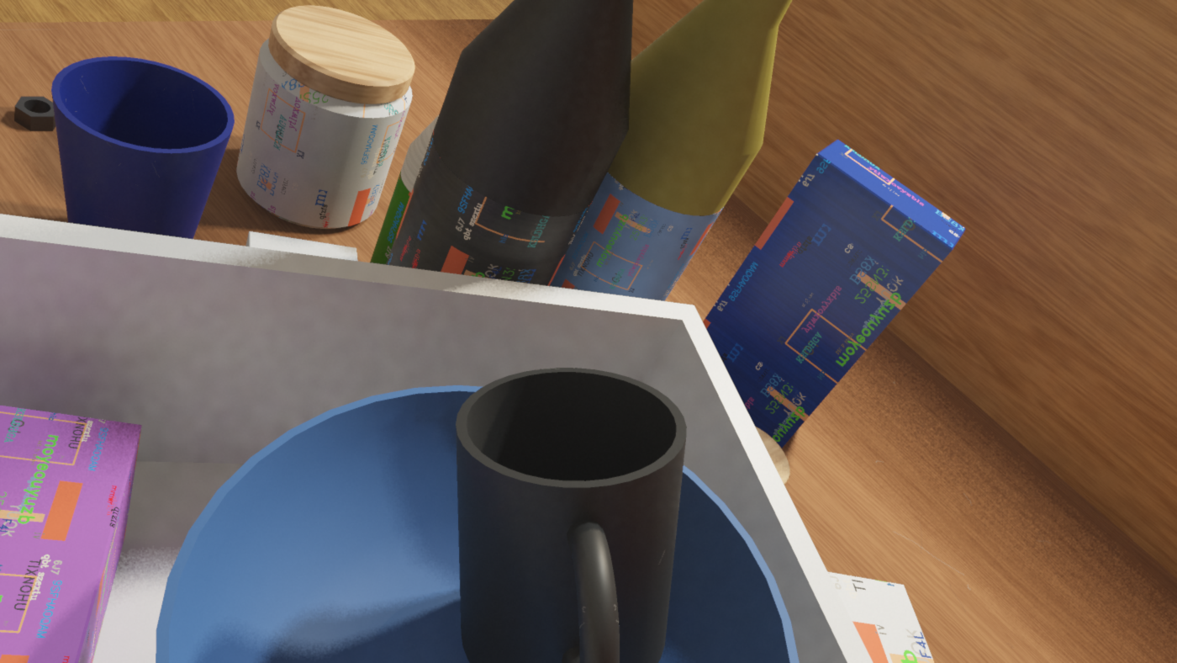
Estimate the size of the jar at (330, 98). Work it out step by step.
Physical size ~ 12.6 cm
Opposite edges: (305, 225), (348, 12)
Size in pixels = sqrt((348 - 305)**2 + (225 - 12)**2) = 217 px
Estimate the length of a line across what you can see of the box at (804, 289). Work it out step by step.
Physical size ~ 8.8 cm
Opposite edges: (750, 251), (874, 339)
Size in pixels = sqrt((874 - 750)**2 + (339 - 251)**2) = 152 px
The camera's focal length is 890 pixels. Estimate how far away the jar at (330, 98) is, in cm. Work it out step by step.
Depth = focal length * physical size / size in pixels = 890 * 12.6 / 217 = 51.7 cm
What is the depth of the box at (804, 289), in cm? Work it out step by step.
Depth = focal length * physical size / size in pixels = 890 * 8.8 / 152 = 51.5 cm
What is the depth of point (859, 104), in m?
0.712
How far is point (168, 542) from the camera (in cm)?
35.9
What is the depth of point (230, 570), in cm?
26.5
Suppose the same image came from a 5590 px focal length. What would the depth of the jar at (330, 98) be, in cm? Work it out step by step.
Depth = focal length * physical size / size in pixels = 5590 * 12.6 / 217 = 324.6 cm
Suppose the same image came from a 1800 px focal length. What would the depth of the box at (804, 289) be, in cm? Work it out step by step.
Depth = focal length * physical size / size in pixels = 1800 * 8.8 / 152 = 104.2 cm
